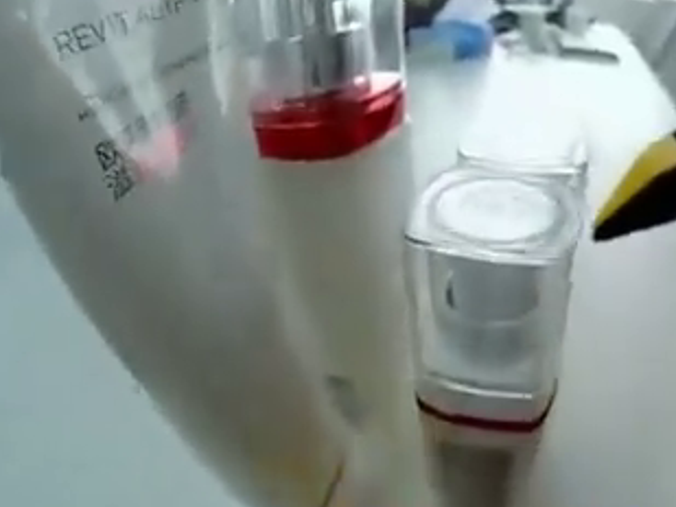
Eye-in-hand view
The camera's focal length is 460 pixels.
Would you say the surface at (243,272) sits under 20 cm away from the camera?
yes

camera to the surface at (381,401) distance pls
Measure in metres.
around 0.151 m

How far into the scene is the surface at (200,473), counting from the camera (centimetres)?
around 17.8 cm

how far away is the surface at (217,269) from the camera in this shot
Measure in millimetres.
around 81 mm

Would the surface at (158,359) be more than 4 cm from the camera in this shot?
yes

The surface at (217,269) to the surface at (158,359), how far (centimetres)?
around 1.8 cm

